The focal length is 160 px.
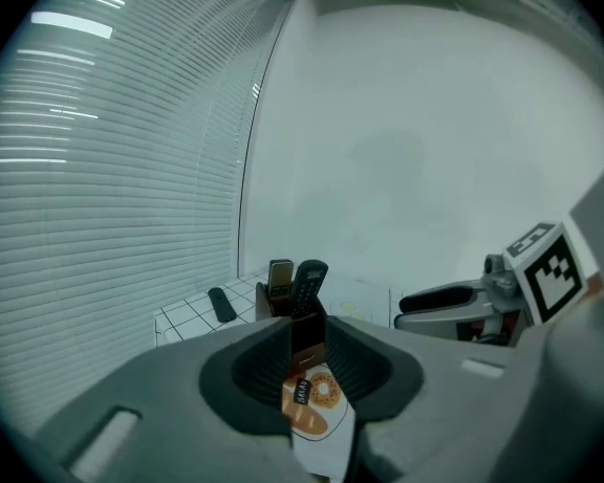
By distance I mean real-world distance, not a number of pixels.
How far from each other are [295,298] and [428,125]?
0.818 m

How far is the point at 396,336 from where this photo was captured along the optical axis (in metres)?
0.066

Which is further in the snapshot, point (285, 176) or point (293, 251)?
point (293, 251)

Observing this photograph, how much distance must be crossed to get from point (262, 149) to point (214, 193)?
0.854 feet

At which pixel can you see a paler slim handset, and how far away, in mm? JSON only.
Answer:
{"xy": [281, 276], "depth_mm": 293}

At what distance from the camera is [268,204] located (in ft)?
2.203

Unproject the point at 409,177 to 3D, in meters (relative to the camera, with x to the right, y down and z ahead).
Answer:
(0.432, -0.263, 0.539)

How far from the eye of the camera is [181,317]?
1.059 feet

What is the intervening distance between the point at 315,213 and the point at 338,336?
2.243ft

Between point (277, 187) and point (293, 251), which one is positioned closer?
point (277, 187)

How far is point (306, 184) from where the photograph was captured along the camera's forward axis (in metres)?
0.747

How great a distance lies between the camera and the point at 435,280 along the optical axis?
52.9cm

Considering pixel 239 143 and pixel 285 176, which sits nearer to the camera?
pixel 239 143

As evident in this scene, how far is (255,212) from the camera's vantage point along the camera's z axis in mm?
609

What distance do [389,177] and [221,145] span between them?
25.16 inches

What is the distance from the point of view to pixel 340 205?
68.7 centimetres

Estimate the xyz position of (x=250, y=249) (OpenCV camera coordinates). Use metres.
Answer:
(-0.208, 0.033, 0.620)

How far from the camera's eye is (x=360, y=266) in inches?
26.67
